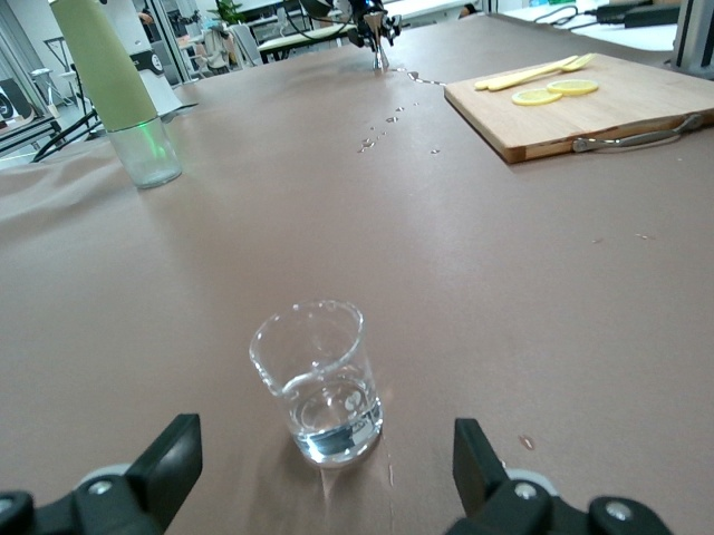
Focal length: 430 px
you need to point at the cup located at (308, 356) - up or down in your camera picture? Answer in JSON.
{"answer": "up"}

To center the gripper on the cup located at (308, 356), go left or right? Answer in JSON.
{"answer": "left"}

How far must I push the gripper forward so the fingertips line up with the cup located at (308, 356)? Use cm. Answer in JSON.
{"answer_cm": 5.4}

